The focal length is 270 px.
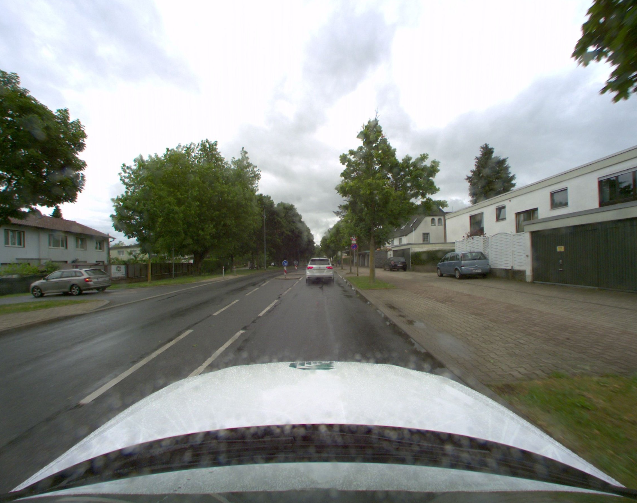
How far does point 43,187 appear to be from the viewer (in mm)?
9147

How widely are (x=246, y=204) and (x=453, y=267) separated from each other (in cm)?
2174

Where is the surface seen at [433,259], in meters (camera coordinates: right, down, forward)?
(9.82, 0.69, 23.90)

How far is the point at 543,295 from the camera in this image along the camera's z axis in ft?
29.2

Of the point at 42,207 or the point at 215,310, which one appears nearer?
the point at 215,310

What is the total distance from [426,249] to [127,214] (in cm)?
2718

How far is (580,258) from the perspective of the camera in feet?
34.7

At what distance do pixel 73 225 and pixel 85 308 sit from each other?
125 ft

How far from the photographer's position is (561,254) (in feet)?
37.4

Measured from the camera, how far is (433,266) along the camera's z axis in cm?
2413

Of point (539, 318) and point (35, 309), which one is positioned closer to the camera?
point (539, 318)

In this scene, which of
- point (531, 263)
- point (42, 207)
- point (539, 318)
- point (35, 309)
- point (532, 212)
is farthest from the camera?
point (532, 212)

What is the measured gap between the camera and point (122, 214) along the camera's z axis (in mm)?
17483

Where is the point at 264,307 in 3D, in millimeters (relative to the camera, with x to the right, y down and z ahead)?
(-1715, 1721, 8428)

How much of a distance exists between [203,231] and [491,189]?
38353 mm

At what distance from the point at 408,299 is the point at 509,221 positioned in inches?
768

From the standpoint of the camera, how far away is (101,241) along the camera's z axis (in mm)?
37436

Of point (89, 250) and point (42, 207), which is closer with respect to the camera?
point (42, 207)

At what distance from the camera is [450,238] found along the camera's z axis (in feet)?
112

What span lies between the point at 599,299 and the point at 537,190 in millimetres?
16087

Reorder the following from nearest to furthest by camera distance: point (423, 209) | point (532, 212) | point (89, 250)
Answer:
point (423, 209)
point (532, 212)
point (89, 250)

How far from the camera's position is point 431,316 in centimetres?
683

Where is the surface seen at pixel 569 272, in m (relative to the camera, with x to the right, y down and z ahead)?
(9.77, 0.80, 11.04)
